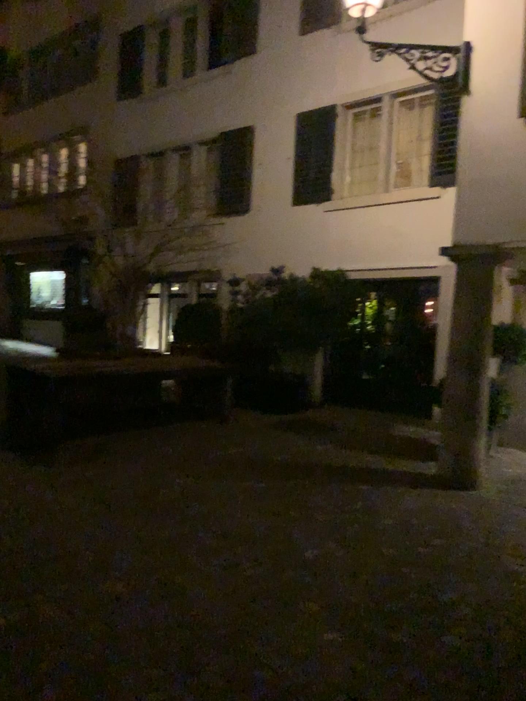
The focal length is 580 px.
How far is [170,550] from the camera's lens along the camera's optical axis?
11.7 ft

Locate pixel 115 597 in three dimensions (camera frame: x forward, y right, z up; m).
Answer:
(2.93, -0.74, -1.29)

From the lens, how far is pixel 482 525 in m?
4.37

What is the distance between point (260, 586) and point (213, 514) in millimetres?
1078

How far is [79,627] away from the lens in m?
2.63

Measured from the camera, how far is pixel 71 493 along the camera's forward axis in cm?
442

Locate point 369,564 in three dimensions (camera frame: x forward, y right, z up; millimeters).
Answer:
(3584, 669, -1372)

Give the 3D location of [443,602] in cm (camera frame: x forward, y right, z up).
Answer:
(314, 99, -141)

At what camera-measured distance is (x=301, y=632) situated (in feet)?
9.12

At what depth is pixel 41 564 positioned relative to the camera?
3211 millimetres

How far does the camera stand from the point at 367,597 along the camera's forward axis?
3.16 m

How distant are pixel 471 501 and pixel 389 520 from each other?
105 cm

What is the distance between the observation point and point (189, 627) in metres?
2.72

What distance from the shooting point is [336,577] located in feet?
11.1
